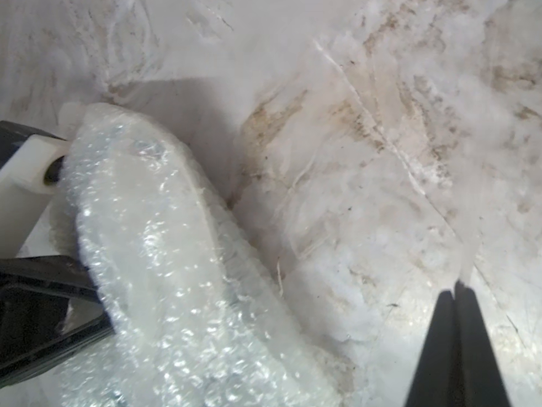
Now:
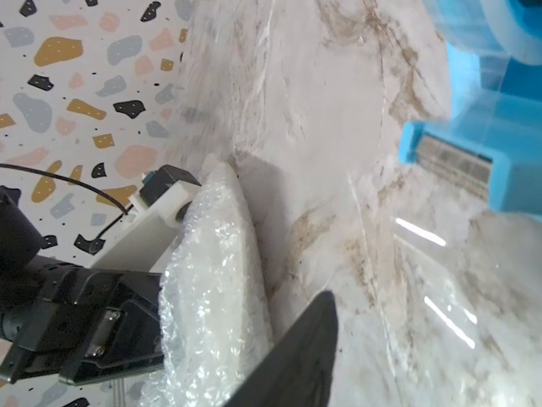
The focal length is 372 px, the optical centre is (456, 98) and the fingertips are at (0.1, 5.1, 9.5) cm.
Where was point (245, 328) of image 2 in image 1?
[219, 236]
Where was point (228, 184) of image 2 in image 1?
[127, 112]
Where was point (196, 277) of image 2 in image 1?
[124, 213]
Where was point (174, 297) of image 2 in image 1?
[105, 238]
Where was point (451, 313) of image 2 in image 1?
[479, 110]
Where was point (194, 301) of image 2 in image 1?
[131, 239]
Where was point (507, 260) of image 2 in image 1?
[532, 38]
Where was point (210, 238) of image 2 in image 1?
[130, 166]
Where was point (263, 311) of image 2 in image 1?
[232, 219]
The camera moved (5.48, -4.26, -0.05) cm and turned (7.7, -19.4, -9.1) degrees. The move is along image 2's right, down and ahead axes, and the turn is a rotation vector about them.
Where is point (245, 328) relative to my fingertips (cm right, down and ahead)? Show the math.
Same point in image 1: (219, 236)
Lens distortion: small
Without the rotation = (219, 236) rotated by (-7.7, 19.4, 9.1) degrees = (342, 244)
Disparity in x = 342 - 245 = 97 px
Pixels from centre = 342 - 456 = -114 px
Depth = (focal length · move right - pixels from centre · move ahead) / disparity = (372 · 5.48 - (-114) · (-0.05)) / 97 = (2038.56 - 5.7) / 97 = 2032.86 / 97 = 21.0 cm
Right of the camera ≈ -12.0 cm
Down from the camera ≈ 12.2 cm
Offset = (right, down, depth) - fingertips = (-12.0, 12.2, 21.0) - (0.1, 5.1, 9.5) = (-12.1, 7.1, 11.5) cm
Would the fingertips close on that exact spot? no
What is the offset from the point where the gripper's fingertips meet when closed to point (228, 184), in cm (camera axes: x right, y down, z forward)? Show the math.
Same point in image 1: (127, 112)
Lens distortion: small
Without the rotation = (127, 112) rotated by (-7.7, 19.4, 9.1) degrees = (302, 121)
Disparity in x = 302 - 228 = 74 px
Pixels from centre = 302 - 456 = -154 px
Depth = (focal length · move right - pixels from centre · move ahead) / disparity = (372 · 5.48 - (-154) · (-0.05)) / 74 = (2038.56 - 7.7) / 74 = 2030.86 / 74 = 27.4 cm
Right of the camera ≈ -16.9 cm
Down from the camera ≈ 5.9 cm
Offset = (right, down, depth) - fingertips = (-16.9, 5.9, 27.4) - (0.1, 5.1, 9.5) = (-17.0, 0.8, 17.9) cm
Would the fingertips close on that exact spot? no
